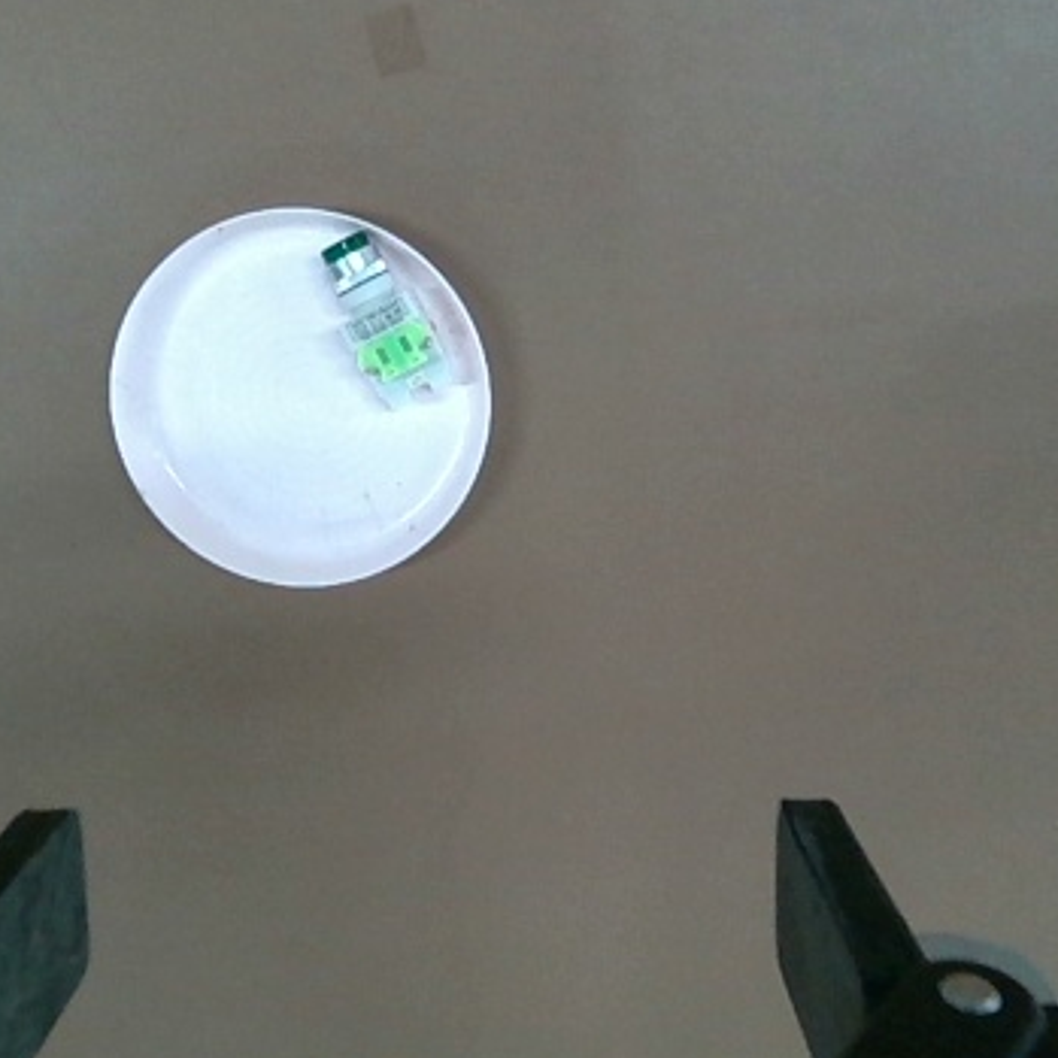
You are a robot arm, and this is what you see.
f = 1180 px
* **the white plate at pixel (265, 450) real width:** 18.5 centimetres.
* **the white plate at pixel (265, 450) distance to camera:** 58.5 centimetres.
